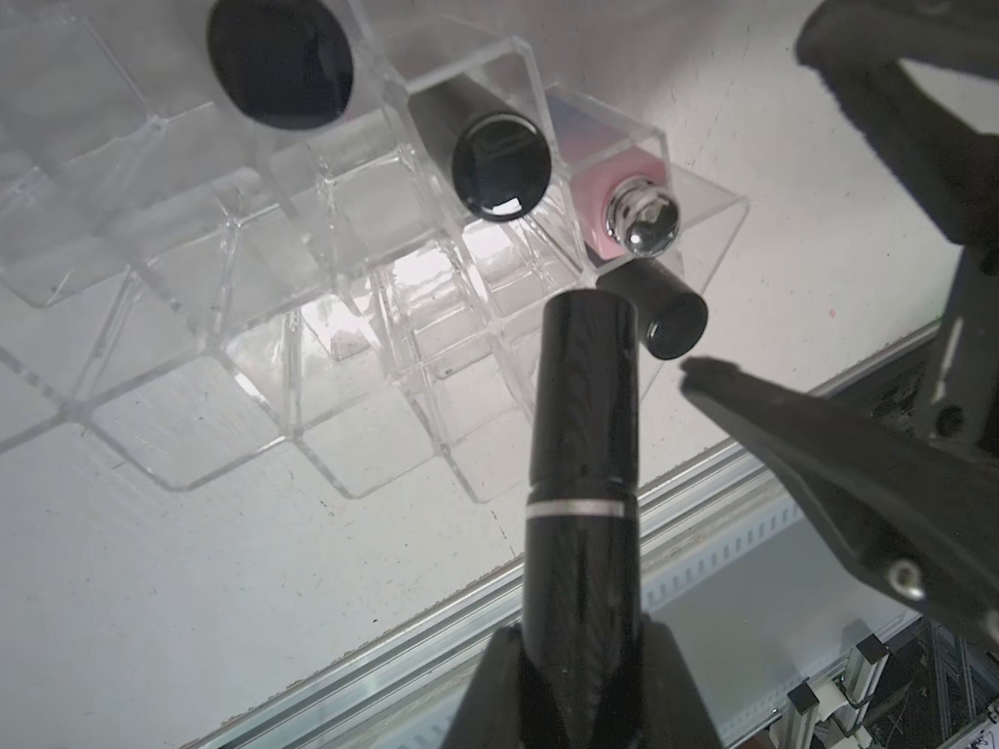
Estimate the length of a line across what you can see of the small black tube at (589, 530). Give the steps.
True span ≈ 1.9 cm
Edges: (526, 530), (638, 530)
Span in the image = 638 − 526 = 112 px
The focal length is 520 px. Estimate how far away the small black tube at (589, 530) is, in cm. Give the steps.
Depth = focal length × true span ÷ span in the image = 520 × 1.9 ÷ 112 = 8.8 cm
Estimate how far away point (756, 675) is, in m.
0.594
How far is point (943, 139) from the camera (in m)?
0.121
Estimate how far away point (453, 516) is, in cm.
26.7
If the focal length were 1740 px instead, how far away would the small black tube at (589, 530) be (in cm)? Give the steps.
Depth = focal length × true span ÷ span in the image = 1740 × 1.9 ÷ 112 = 29.5 cm
